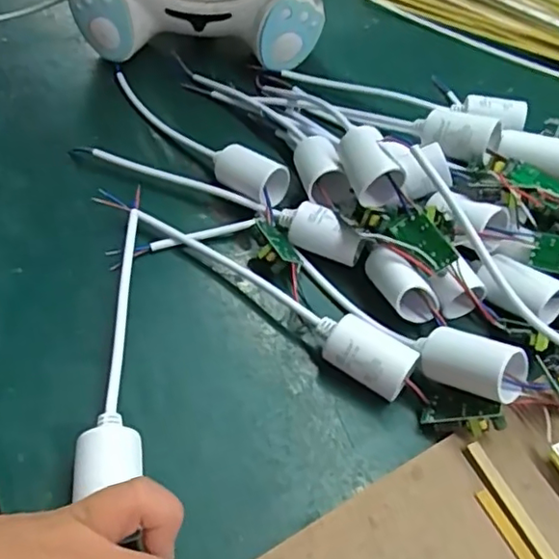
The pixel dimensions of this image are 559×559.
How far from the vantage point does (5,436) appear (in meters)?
0.28

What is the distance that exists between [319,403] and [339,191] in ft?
0.43

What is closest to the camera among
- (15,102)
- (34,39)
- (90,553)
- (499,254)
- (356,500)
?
(90,553)

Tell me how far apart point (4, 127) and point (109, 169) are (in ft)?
0.29

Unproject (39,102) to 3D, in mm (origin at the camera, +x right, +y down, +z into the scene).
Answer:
(-179, -132, 442)

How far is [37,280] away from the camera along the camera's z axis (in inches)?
13.34

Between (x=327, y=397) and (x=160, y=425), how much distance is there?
86 mm

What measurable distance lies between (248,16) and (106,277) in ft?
0.83

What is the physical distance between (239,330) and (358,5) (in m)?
0.39

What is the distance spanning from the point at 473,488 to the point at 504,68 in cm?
37.7

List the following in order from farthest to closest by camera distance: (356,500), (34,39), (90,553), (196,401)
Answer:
1. (34,39)
2. (196,401)
3. (356,500)
4. (90,553)

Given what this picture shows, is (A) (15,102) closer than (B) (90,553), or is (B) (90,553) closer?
(B) (90,553)

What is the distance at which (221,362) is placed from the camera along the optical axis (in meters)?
0.32

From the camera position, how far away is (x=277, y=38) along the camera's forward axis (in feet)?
1.50

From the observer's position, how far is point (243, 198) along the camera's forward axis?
37.6cm

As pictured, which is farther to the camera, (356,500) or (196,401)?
(196,401)

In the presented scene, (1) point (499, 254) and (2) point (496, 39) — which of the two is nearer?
(1) point (499, 254)

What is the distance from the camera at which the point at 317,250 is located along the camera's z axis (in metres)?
0.35

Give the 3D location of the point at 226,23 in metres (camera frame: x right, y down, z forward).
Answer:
(-0.042, -0.203, 0.470)

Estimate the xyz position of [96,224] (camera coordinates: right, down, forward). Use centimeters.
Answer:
(-11.1, -3.4, 36.1)

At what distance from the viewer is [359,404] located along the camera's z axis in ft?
1.01

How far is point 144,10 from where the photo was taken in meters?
0.46

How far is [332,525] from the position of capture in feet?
0.86
